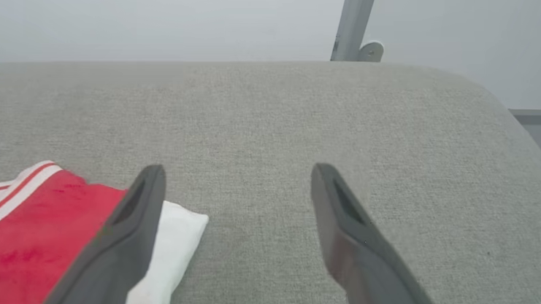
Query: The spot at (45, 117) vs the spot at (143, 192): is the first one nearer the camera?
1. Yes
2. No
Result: 2
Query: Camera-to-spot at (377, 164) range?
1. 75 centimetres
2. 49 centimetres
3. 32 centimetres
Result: 3
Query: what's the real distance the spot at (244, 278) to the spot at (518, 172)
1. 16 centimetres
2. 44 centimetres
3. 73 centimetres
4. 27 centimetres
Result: 4
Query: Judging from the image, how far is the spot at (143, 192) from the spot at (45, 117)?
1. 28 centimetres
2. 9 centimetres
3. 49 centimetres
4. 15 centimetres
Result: 1
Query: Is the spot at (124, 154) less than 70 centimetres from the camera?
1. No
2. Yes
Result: 2
